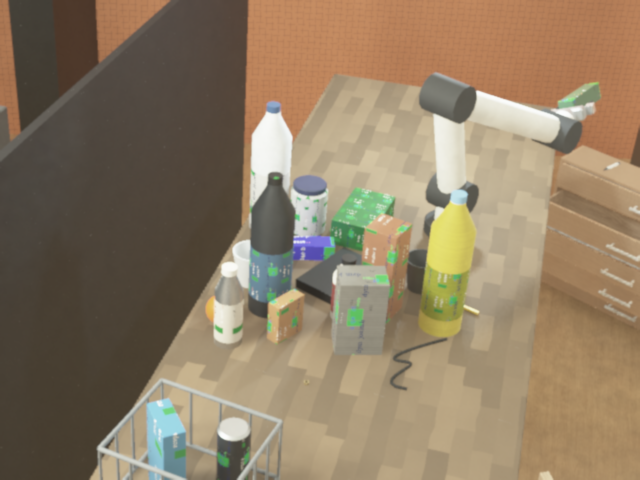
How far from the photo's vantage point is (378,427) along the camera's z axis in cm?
190.6

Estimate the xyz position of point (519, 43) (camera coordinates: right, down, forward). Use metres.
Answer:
(0.885, -0.871, 4.682)

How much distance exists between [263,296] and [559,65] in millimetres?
3006

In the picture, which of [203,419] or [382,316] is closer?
[203,419]

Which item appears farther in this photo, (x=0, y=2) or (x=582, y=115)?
(x=0, y=2)

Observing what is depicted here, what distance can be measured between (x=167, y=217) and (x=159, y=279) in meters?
0.172

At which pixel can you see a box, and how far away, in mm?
[359,216], 2412 mm

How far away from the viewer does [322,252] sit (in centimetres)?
235.1

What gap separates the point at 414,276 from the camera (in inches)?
88.48

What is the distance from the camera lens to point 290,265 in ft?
6.970

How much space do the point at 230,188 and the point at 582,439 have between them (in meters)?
1.370

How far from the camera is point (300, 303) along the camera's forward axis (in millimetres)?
2094

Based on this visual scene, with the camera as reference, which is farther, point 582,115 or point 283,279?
point 582,115

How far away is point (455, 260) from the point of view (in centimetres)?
205.1

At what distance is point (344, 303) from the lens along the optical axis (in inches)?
79.17

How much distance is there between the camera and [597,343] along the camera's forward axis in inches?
147.46

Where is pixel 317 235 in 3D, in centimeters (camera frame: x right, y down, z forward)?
(-0.6, -1.0, 243.9)

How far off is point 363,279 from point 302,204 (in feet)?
1.407
